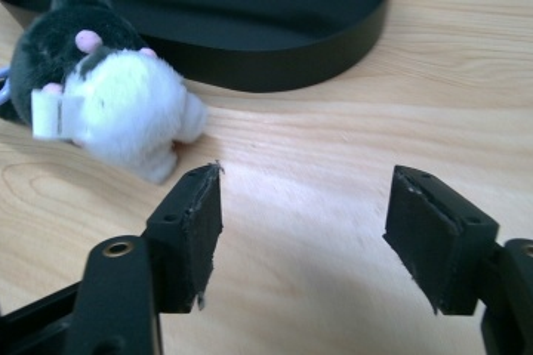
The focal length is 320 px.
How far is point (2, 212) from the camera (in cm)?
16.5
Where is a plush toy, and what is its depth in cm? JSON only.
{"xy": [101, 96], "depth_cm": 12.5}
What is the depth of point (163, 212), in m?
0.074
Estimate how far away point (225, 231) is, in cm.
14.8
